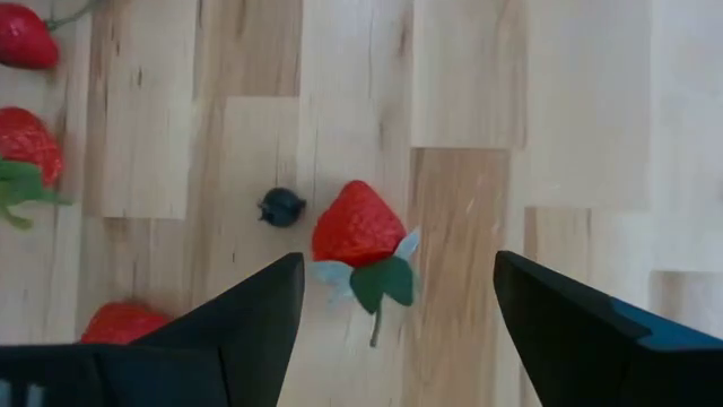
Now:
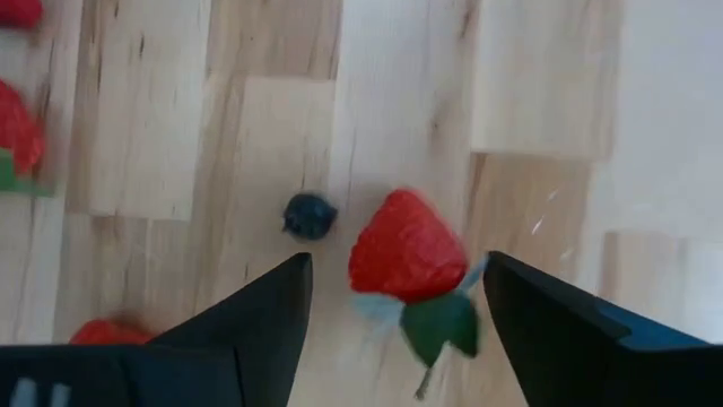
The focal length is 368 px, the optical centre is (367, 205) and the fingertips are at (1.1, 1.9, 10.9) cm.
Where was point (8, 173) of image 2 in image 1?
[37, 186]
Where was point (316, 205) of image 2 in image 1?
[286, 198]
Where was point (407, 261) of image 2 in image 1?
[355, 235]
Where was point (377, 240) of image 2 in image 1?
[333, 221]
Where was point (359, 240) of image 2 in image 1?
[319, 221]
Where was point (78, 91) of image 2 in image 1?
[89, 117]
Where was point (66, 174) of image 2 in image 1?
[81, 185]
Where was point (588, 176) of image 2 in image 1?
[508, 163]
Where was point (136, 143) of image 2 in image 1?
[138, 157]
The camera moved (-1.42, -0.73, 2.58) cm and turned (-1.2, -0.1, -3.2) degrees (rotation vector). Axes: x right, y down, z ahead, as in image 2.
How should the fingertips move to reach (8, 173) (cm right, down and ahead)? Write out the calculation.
In image 1: (37, 186)
Lens distortion: small
With the camera's turn undone = (37, 186) rotated by (1.2, 0.1, 3.2) degrees = (39, 160)
Shift in x = 39 − 8 = 31 px
Pixels from centre = 39 − 367 = -328 px
Depth = (focal length × move right − pixels from centre × move ahead) / shift = (368 × (-1.42) − (-328) × 2.58) / 31 = (-522.56 − (-846.24)) / 31 = 323.68 / 31 = 10.4 cm
Right of the camera ≈ -10.3 cm
Down from the camera ≈ -0.9 cm
Offset = (right, down, depth) − fingertips = (-10.3, -0.9, 10.4) − (1.1, 1.9, 10.9) = (-11.4, -2.8, -0.5) cm
Between the fingers? no
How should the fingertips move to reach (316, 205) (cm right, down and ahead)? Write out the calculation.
In image 1: (286, 198)
Lens distortion: small
With the camera's turn undone = (286, 198) rotated by (1.2, 0.1, 3.2) degrees = (287, 186)
Shift in x = 287 − 316 = -29 px
Pixels from centre = 287 − 367 = -80 px
Depth = (focal length × move right − pixels from centre × move ahead) / shift = (368 × (-1.42) − (-80) × 2.58) / (-29) = (-522.56 − (-206.4)) / (-29) = -316.16 / (-29) = 10.9 cm
Right of the camera = (x − centre x) × depth / focal length = (316 − 367) × 10.9 / 368 = -1.5 cm
Down from the camera = (y − centre y) × depth / focal length = (205 − 205) × 10.9 / 368 = 0.0 cm
Offset = (right, down, depth) − fingertips = (-1.5, 0.0, 10.9) − (1.1, 1.9, 10.9) = (-2.6, -1.9, 0.0) cm
Between the fingers? maybe
